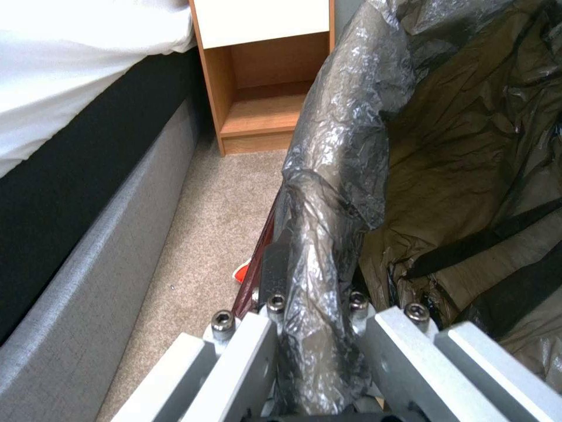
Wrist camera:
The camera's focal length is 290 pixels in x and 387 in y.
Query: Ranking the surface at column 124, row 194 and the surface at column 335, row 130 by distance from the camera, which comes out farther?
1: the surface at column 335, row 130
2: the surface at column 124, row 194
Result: 2
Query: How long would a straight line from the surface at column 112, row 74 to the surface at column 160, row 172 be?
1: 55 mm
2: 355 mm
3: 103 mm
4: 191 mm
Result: 4
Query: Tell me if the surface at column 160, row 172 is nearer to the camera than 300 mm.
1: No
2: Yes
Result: 1
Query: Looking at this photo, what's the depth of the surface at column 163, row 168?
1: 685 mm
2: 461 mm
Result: 1
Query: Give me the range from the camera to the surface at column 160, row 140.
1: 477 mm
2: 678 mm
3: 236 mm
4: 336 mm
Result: 2
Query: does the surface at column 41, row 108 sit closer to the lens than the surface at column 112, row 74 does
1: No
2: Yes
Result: 2
